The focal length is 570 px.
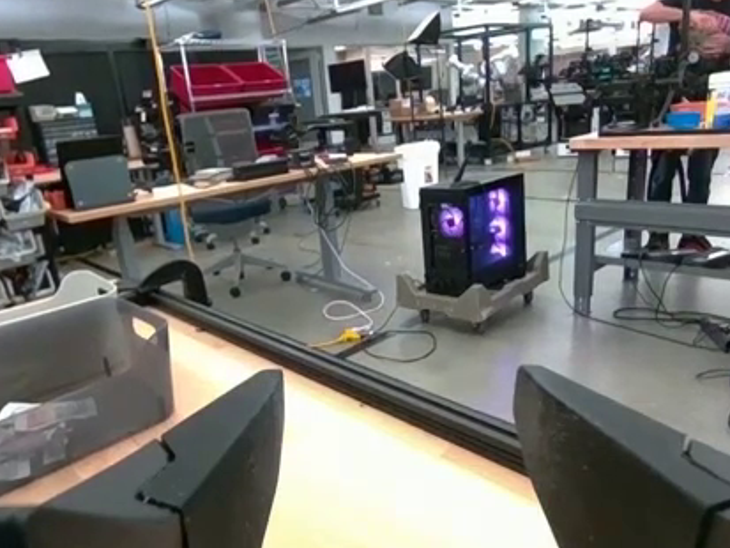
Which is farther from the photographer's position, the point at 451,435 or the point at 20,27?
the point at 20,27

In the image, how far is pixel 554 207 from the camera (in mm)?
4079

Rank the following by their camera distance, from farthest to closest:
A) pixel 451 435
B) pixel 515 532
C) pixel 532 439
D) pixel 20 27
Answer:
pixel 20 27 > pixel 451 435 > pixel 515 532 > pixel 532 439

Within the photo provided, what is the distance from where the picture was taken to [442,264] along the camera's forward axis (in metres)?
2.544

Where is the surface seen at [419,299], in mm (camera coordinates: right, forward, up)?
(245, 2608, -118)

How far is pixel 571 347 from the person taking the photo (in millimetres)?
2214

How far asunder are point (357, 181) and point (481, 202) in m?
1.936

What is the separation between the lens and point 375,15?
15.598 feet

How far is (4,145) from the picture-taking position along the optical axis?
79.05 inches

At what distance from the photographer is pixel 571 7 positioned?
450.0cm

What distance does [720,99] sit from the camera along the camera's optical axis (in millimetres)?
1688

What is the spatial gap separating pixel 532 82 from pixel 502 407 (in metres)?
3.482

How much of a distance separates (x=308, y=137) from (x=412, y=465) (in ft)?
10.747

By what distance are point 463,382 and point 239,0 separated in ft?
13.229

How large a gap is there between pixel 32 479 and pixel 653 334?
2288 millimetres

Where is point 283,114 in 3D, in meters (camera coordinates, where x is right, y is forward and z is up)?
(-0.491, 3.446, 0.958)

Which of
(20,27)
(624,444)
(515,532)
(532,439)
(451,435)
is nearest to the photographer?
(624,444)

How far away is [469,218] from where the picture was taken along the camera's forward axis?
243.8 cm

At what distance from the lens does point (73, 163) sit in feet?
7.128

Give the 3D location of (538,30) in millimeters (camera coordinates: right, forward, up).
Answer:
(1348, 4567, 1895)

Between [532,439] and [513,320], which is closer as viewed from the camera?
[532,439]

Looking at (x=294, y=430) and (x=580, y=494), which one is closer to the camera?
(x=580, y=494)

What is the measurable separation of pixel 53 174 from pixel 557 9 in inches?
154.62
